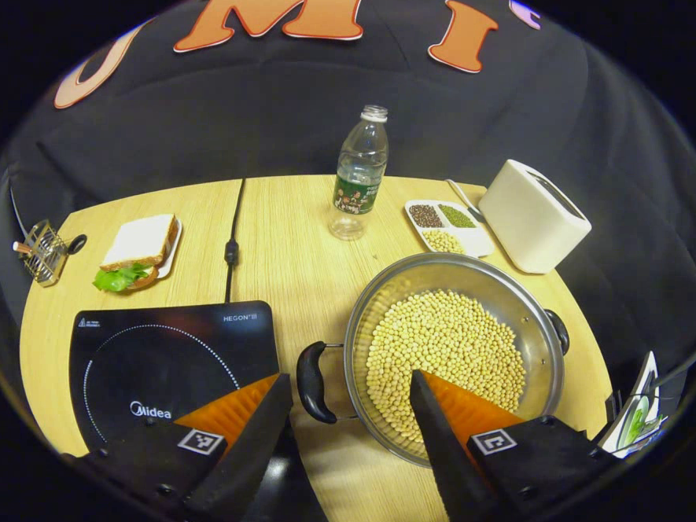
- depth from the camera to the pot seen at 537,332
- roughly 230 millimetres
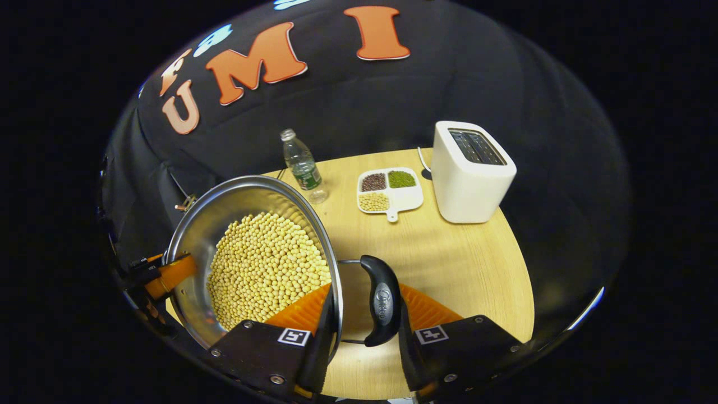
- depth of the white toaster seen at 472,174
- roughly 223 millimetres
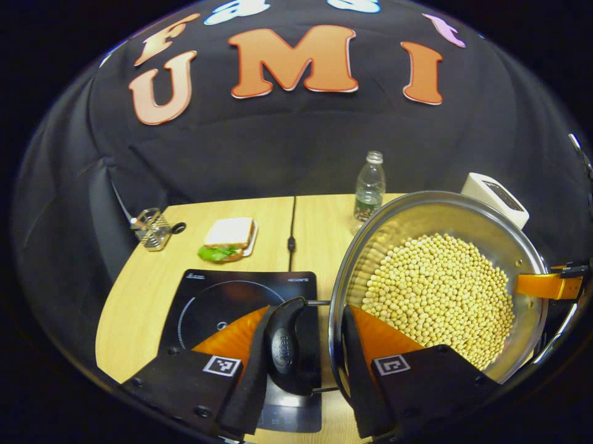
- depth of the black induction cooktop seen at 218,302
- roughly 267 millimetres
